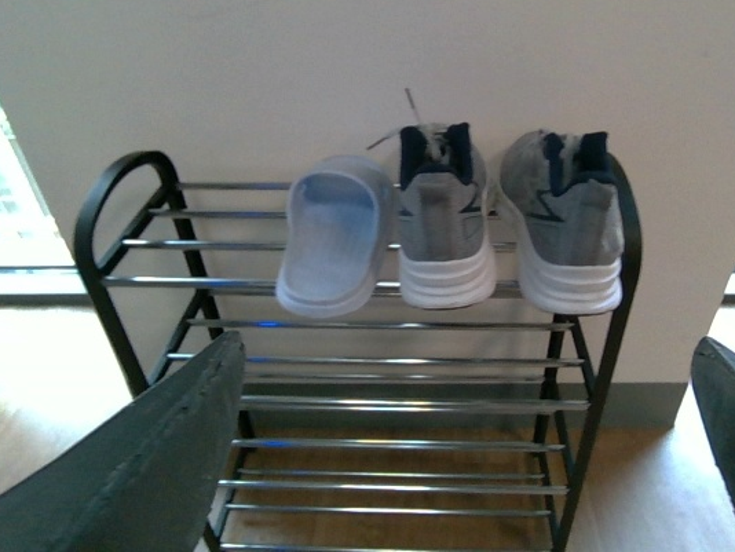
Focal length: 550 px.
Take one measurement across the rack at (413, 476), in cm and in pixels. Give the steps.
Physical size ~ 47.0 cm
Opposite edges: (113, 350), (617, 356)
Size in pixels = sqrt((617 - 113)**2 + (356 - 350)**2) = 504 px
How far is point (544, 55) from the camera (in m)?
0.539
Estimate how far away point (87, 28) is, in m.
0.530
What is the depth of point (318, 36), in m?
0.531
